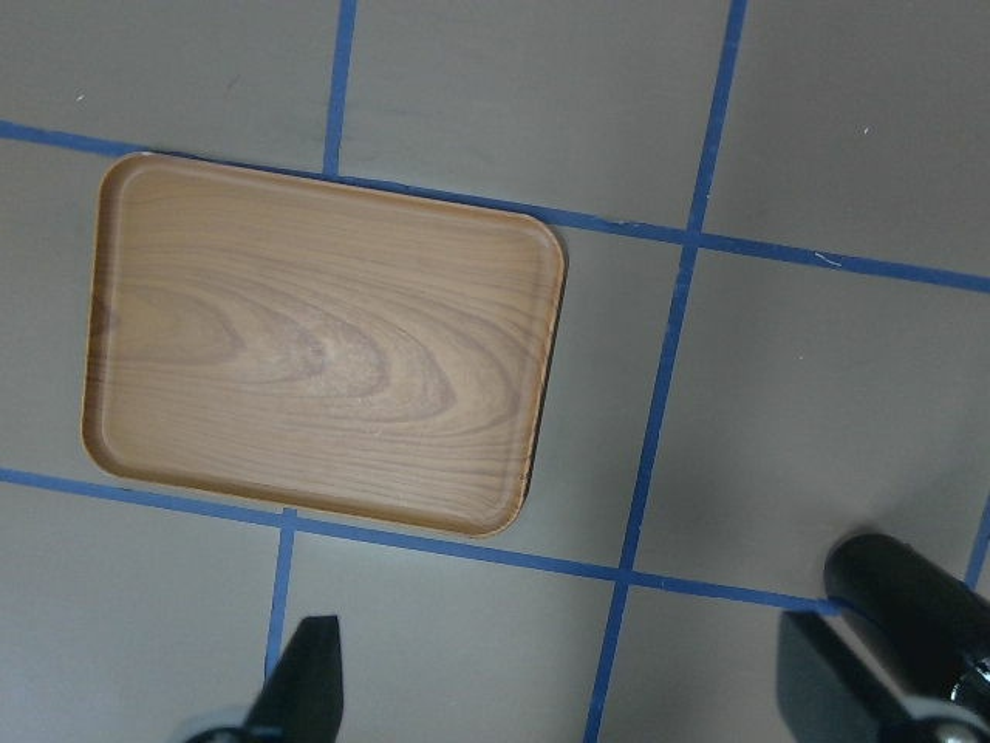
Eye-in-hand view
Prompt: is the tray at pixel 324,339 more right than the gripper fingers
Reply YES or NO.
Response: NO

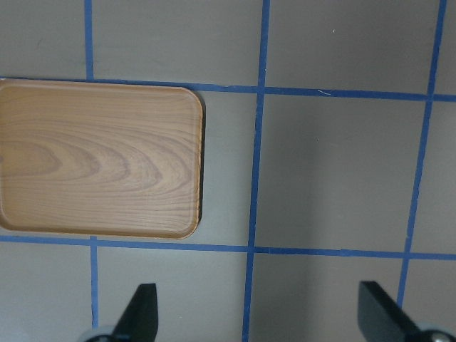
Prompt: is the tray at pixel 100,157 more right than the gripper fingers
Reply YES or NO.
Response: NO

